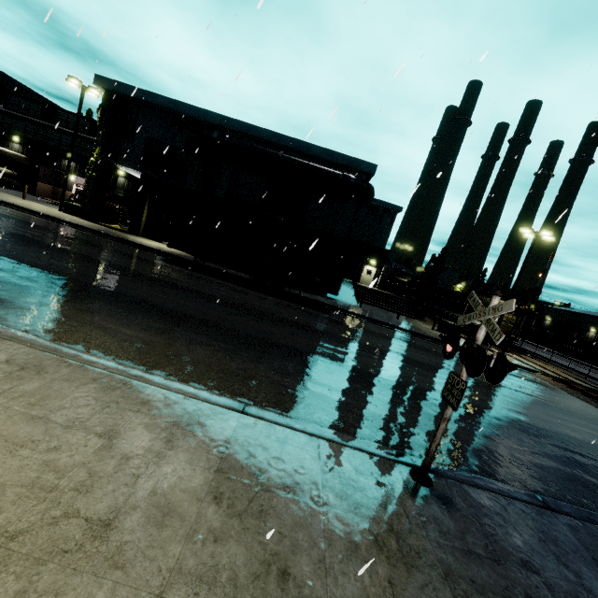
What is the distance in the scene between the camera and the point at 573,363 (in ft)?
142

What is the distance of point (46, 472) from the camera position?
2.73 meters

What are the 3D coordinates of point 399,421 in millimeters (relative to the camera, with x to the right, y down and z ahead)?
(2235, 2734, 6652)

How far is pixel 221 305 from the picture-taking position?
12.0 m

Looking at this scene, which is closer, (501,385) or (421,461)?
(421,461)

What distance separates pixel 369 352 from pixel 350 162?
1621 cm

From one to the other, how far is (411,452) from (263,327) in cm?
640

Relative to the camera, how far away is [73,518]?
243cm

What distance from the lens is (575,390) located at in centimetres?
1812

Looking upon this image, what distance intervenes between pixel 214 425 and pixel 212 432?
15cm

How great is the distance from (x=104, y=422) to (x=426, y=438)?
5.87 meters

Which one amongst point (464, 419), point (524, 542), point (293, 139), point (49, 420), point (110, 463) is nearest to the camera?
point (110, 463)

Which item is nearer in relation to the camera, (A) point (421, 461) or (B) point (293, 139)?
(A) point (421, 461)

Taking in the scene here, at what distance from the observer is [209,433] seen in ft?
12.9

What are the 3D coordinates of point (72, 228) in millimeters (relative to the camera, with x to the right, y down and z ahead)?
(-14718, -4582, 19422)

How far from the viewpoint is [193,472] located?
128 inches

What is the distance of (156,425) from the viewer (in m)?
3.76

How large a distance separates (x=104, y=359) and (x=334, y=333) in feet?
32.3

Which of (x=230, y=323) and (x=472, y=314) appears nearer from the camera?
(x=472, y=314)

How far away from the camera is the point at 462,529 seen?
12.0ft

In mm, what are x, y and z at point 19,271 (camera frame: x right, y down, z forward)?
(-7919, -780, 8461)

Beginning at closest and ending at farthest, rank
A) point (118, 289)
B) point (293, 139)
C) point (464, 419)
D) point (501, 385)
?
point (464, 419), point (118, 289), point (501, 385), point (293, 139)

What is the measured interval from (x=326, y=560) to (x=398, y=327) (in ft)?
60.9
